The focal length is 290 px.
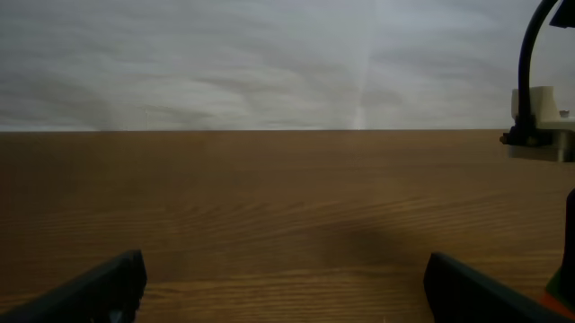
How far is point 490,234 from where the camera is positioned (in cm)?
37.5

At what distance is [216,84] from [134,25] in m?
0.18

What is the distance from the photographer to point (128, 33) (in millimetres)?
524

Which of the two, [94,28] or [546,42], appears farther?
[546,42]

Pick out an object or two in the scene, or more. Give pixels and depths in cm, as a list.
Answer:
- pale wall (269, 62): 58.3 cm

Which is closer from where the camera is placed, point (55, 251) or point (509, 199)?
point (55, 251)

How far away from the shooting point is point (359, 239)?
0.36 meters

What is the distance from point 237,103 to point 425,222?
41.9cm

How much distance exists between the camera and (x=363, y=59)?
23.70 inches

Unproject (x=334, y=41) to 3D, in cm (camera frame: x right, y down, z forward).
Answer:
(10.7, -24.1, 57.8)

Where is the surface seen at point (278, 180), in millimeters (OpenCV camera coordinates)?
(-3, 30, 469)

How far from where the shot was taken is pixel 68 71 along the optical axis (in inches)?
21.28

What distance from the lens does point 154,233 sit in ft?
1.16

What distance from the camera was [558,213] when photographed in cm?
42.3

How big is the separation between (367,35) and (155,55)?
1.360ft

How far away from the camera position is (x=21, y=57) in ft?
1.71

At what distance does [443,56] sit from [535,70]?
23.5 cm
